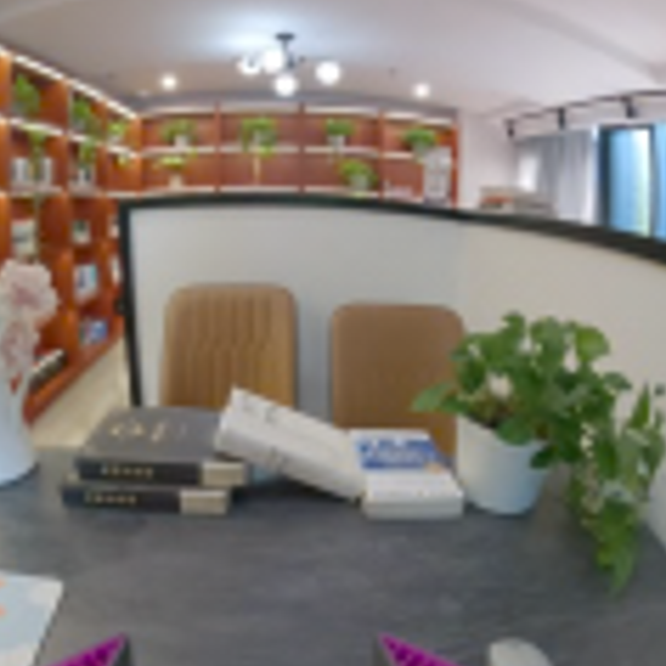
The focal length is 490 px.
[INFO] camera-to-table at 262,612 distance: 44 cm
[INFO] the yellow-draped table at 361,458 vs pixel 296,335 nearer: Yellow-draped table not visible
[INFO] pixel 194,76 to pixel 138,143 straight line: 108 cm
